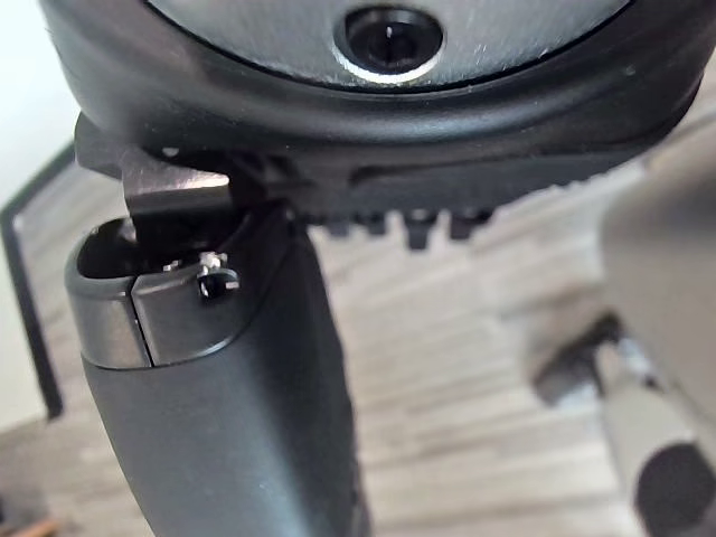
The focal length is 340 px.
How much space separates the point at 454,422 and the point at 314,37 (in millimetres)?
713

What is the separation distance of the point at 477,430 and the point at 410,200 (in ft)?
2.228

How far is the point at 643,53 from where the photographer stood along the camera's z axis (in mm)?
39

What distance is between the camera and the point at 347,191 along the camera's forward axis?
65 millimetres

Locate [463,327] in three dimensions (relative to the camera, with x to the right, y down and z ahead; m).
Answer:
(0.183, 0.101, 0.626)

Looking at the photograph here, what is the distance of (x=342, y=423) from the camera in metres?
0.065

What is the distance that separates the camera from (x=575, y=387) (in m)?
0.565

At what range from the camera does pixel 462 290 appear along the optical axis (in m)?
0.620

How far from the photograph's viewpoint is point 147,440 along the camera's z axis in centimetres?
4.6

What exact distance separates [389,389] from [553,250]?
406 millimetres

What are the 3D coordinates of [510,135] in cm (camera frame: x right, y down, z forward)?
(1.9, -1.8, 4.5)

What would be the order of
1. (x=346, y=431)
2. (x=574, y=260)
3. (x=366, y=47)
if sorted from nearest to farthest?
(x=366, y=47), (x=346, y=431), (x=574, y=260)

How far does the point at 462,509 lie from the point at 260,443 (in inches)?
31.09

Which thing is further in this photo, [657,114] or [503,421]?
[503,421]

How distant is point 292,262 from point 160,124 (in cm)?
2.7

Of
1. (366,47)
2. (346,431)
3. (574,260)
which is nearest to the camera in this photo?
(366,47)

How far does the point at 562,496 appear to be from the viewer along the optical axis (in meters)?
0.592

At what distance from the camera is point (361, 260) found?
69.0cm

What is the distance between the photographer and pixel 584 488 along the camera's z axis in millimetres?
575

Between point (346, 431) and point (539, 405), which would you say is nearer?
point (346, 431)

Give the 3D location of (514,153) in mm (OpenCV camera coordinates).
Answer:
(22, -17, 50)

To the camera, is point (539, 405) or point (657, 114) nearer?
point (657, 114)
